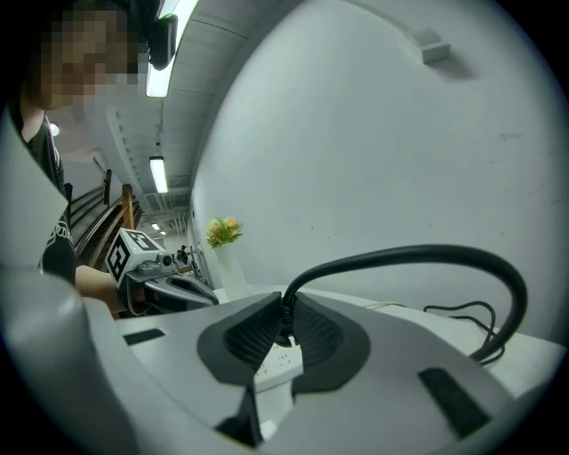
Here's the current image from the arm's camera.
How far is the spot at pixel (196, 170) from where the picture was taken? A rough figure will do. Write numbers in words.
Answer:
Two hundred six centimetres
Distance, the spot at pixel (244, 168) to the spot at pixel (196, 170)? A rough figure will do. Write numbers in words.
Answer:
Two hundred four centimetres
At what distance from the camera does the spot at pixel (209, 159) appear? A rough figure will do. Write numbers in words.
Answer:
One hundred thirty centimetres
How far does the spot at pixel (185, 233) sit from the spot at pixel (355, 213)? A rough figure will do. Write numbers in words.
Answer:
Five hundred twenty-nine centimetres
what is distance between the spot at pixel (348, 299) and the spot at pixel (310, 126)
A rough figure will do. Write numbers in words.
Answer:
Fifty-six centimetres
